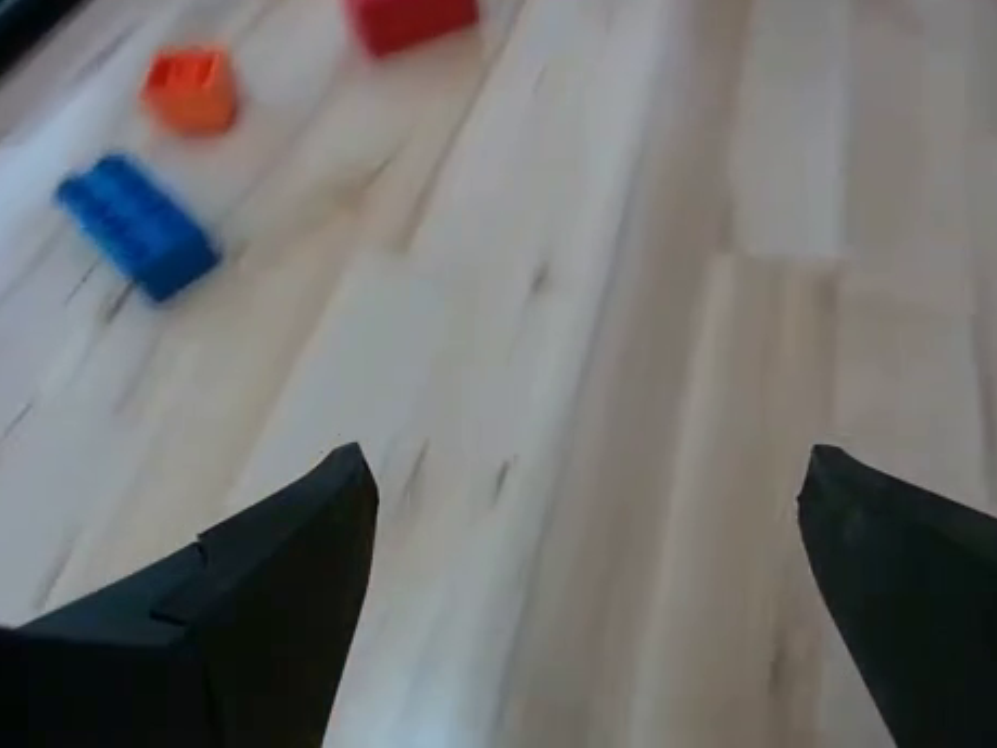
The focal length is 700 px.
Query: Any idea how wide the blue block seen at (146, 230) is? Answer in cm.
Result: 3.1 centimeters.
Query: Say the depth of the blue block seen at (146, 230). Answer in cm.
Result: 25.5 centimeters.
Query: Estimate how far from the lens the small orange block seen at (189, 96) is. Answer in cm.
Result: 29.9 centimeters.
